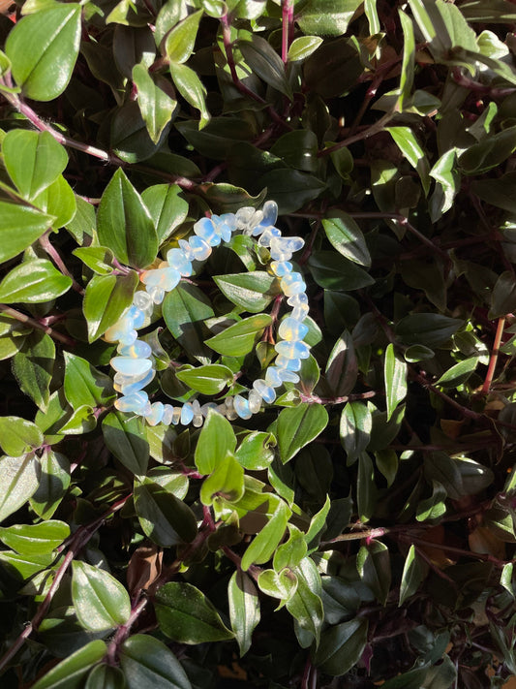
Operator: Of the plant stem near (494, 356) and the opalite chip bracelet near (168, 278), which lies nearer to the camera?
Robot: The opalite chip bracelet.
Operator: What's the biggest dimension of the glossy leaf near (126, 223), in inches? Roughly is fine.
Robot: 1 in.
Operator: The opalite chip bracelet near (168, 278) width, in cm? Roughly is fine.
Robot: 7 cm.
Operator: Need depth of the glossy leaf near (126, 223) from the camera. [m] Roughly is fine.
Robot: 0.23 m.
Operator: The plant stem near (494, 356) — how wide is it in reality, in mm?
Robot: 2 mm.
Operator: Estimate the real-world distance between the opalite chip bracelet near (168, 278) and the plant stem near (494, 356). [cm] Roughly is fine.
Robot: 13 cm.
